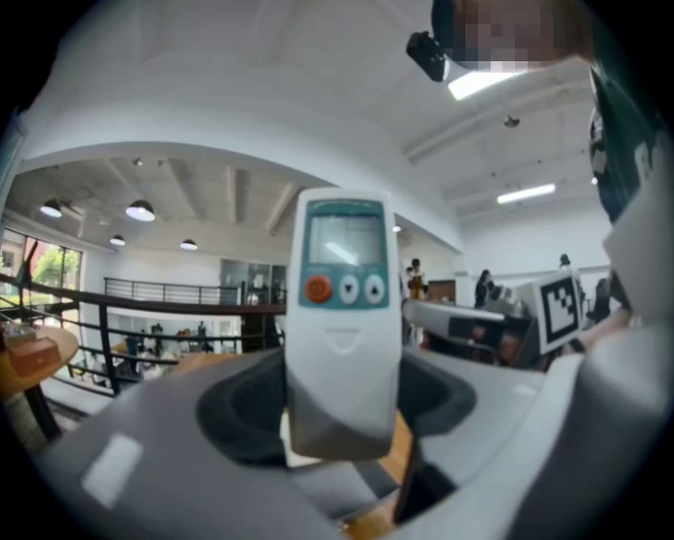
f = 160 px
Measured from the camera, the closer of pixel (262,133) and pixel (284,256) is pixel (262,133).
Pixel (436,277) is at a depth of 479 centimetres.
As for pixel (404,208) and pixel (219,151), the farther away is pixel (404,208).
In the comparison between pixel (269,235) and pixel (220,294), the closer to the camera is pixel (220,294).
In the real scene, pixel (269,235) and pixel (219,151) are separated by 610 centimetres, point to point.
